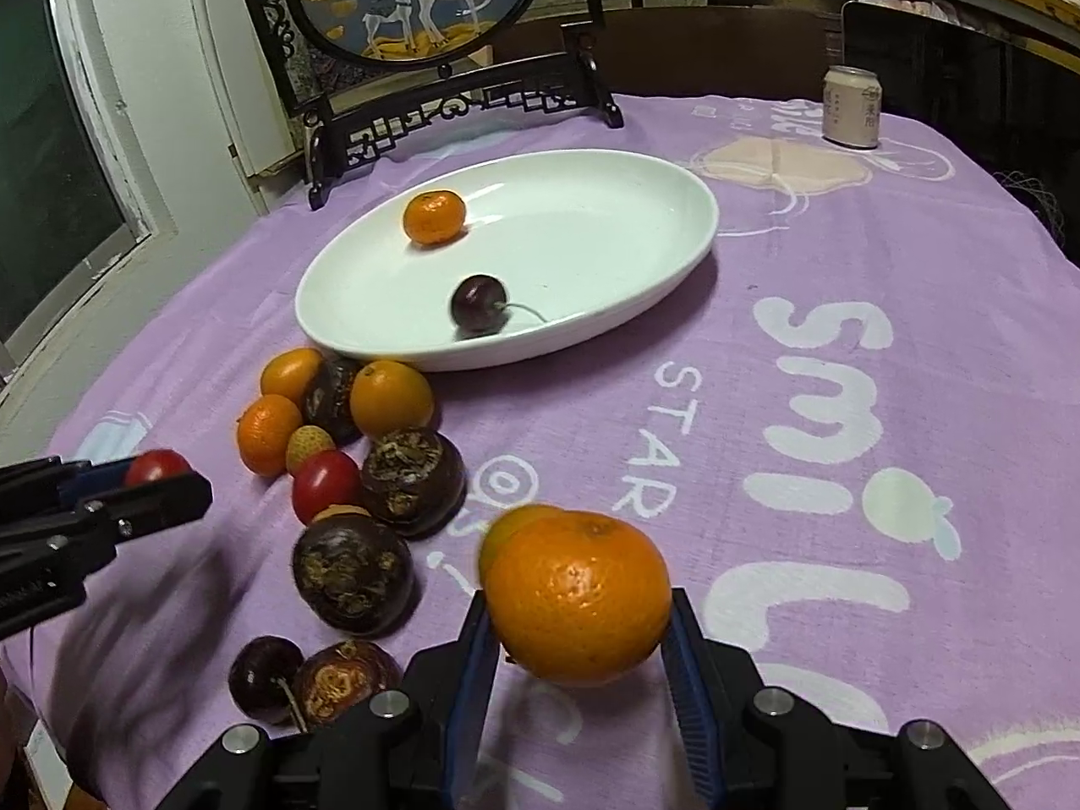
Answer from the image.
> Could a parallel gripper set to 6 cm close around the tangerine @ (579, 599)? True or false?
true
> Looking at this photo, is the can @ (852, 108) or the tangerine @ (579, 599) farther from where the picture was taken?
can
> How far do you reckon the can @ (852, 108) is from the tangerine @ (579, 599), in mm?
567
